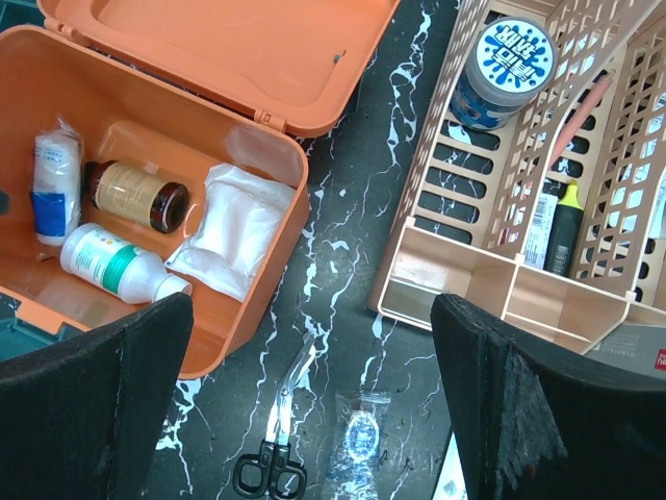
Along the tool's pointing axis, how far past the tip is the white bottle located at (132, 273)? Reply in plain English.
The forward offset of the white bottle located at (132, 273) from the gripper's fingertips along the gripper's pointing direction is 11.1 cm.
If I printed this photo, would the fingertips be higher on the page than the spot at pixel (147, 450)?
Yep.
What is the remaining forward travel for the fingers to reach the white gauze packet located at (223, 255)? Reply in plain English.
Counting only the direction the gripper points, the white gauze packet located at (223, 255) is ahead of the jaw tips by 13.0 cm.
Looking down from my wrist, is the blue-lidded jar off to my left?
nope
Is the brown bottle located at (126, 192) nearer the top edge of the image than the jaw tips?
Yep.
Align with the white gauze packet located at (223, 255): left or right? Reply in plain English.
In the photo, the white gauze packet located at (223, 255) is found to the left of the gripper.
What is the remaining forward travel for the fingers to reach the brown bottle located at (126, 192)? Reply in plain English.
In the pointing direction, the distance still to close between the jaws and the brown bottle located at (126, 192) is 16.5 cm.
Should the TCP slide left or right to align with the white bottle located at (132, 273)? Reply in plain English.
In this image, the white bottle located at (132, 273) sits on the gripper's left.
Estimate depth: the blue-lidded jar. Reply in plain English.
The scene depth at the blue-lidded jar is 30.8 cm.
